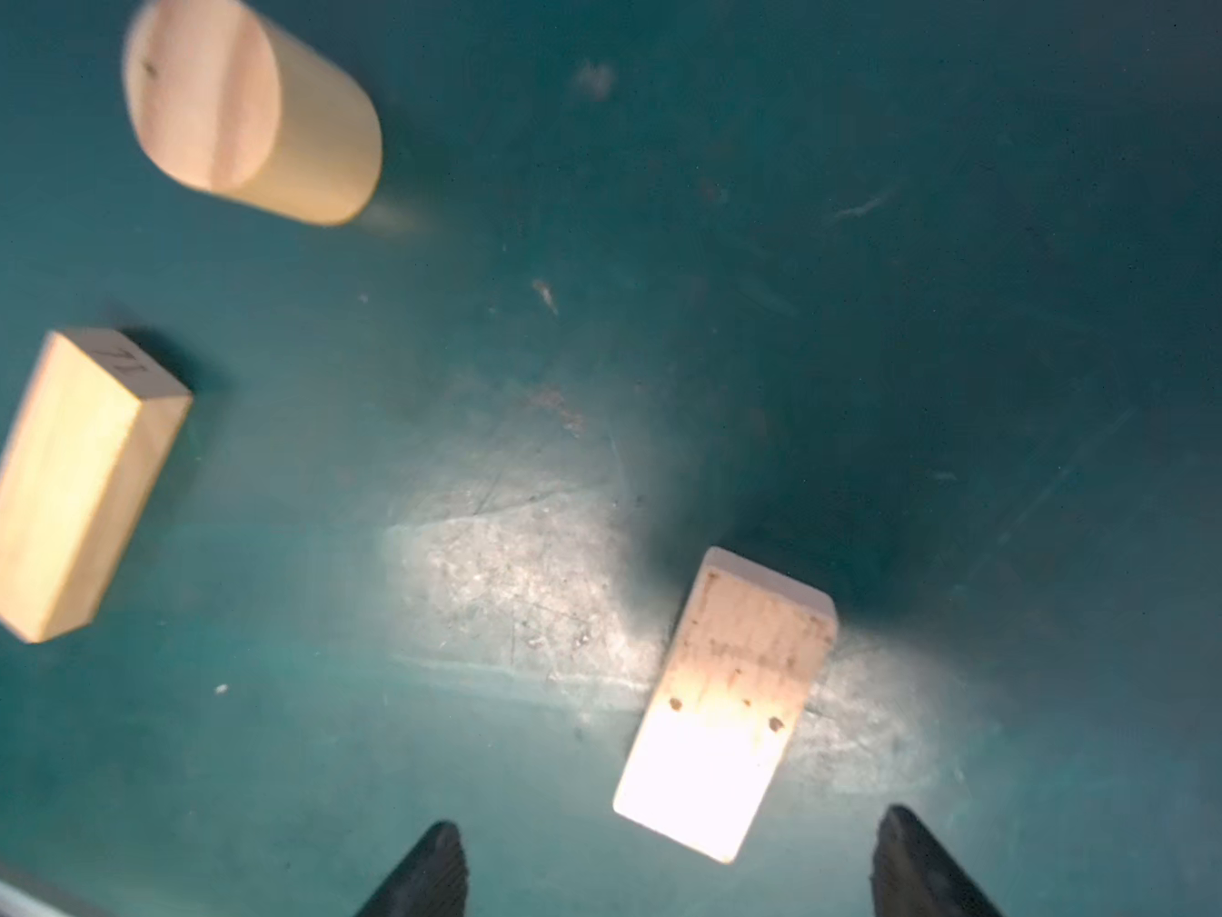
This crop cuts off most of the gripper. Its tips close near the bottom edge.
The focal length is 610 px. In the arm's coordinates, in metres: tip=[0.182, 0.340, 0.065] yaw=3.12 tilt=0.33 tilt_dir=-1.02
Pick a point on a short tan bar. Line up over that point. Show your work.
Short tan bar: pixel (728, 702)
Going straight down, the gripper lands at: (678, 721)
Offset right in the picture ≈ 0.010 m
Offset up in the picture ≈ 0.005 m
Picture right, in the arm's axes = (cos(yaw), sin(yaw)) = (cos(3.12), sin(3.12)) = (-1.000, 0.022)
Picture up, in the arm's axes = (-sin(yaw), cos(yaw)) = (-0.022, -1.000)
Move = offset right * picture right + offset up * picture up = 0.010 * (-1.000, 0.022) + 0.005 * (-0.022, -1.000) = (-0.010, -0.005) m
New position = tip + move = (0.182, 0.340) + (-0.010, -0.005) = (0.172, 0.335) m
Distance to move = sqrt((-0.010)^2 + (-0.005)^2) = 0.011 m
Already lined up (within 0.02 m)? 0.011 < 0.02, so yes
